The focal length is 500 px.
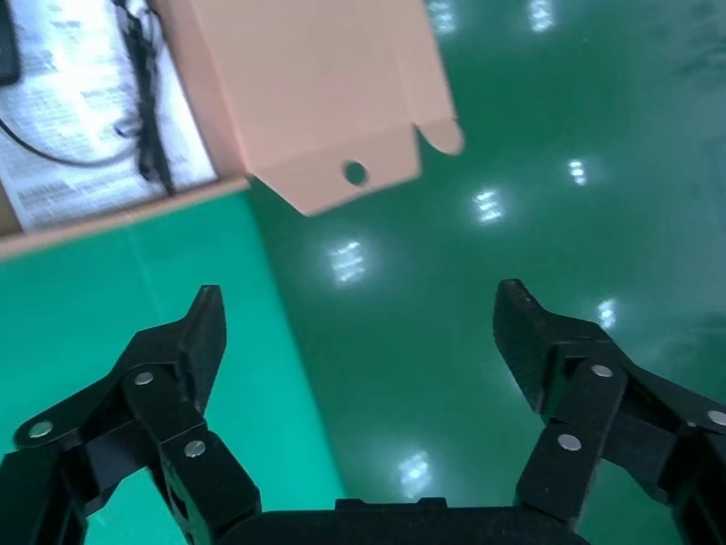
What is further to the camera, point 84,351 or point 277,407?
point 277,407

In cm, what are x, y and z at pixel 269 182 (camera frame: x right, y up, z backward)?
(-7.4, 7.1, -38.8)

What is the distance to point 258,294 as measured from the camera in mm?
434

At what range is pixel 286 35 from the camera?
39.8cm

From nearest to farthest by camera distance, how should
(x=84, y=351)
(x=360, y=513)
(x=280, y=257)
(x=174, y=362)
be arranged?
(x=360, y=513)
(x=174, y=362)
(x=84, y=351)
(x=280, y=257)

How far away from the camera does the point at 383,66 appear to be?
461 mm

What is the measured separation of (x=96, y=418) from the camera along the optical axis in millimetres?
95

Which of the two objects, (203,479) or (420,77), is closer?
(203,479)

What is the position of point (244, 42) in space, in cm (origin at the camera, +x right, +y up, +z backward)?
(-9.2, 17.7, -37.6)

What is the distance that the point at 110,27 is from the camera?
0.363 meters

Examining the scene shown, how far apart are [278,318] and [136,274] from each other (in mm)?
130

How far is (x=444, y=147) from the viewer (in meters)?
0.503

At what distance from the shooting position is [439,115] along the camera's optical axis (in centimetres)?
50.4

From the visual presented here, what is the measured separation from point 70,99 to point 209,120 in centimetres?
9.9

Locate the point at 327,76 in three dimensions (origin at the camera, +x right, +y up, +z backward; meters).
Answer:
(-0.031, 0.167, -0.423)

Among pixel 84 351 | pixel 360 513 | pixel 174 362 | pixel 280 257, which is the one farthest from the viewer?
pixel 280 257

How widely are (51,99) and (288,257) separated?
0.709ft

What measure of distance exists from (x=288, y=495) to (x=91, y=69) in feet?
1.272

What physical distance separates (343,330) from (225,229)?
0.472ft

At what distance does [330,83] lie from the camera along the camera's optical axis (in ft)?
1.394

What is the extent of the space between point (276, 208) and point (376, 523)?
38.3 cm

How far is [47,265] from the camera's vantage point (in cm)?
33.1
